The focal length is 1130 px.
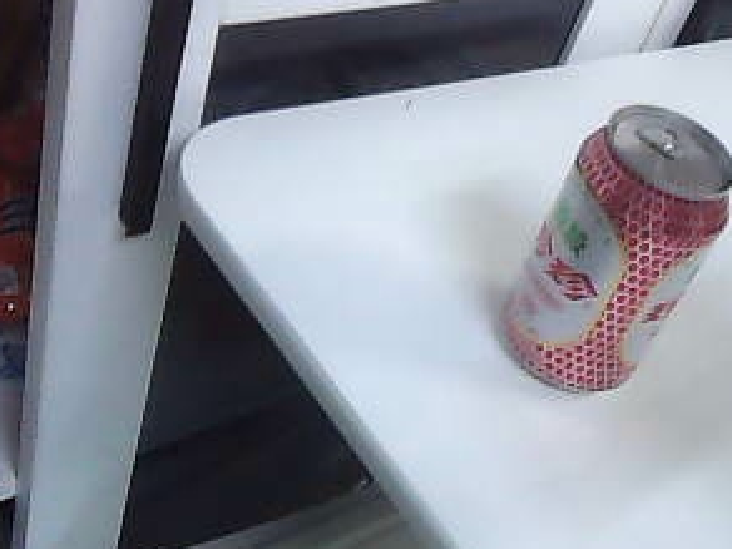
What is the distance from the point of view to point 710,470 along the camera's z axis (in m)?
0.472

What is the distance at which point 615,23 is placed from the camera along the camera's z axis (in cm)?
70.8

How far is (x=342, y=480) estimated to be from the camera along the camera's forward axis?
969 mm

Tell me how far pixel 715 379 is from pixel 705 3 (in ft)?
1.057

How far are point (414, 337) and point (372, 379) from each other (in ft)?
0.111

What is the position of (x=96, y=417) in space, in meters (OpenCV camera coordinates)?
(-0.157, 0.085, 0.693)

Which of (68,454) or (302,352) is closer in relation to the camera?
(302,352)

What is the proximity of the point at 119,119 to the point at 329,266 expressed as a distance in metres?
0.117

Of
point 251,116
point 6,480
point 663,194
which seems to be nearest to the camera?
point 663,194

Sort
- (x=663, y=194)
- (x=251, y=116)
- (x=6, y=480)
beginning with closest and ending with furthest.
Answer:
(x=663, y=194) < (x=251, y=116) < (x=6, y=480)

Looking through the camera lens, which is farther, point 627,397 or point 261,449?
point 261,449

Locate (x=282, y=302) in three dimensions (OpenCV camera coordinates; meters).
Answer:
(-0.034, 0.012, 0.480)

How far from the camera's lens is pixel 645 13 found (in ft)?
2.353

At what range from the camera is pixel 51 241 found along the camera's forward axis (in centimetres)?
57.0

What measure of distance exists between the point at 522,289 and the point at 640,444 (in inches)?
3.30

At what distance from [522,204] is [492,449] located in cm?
16.3

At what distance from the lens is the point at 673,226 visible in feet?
1.376

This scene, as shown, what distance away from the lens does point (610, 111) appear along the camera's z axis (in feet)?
2.157

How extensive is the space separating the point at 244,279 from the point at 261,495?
0.445 m

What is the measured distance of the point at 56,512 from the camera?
2.441 feet

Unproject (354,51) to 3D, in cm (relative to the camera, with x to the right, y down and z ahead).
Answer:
(-0.5, -11.2, 59.3)

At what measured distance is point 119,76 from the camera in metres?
0.518

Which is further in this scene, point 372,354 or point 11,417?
point 11,417
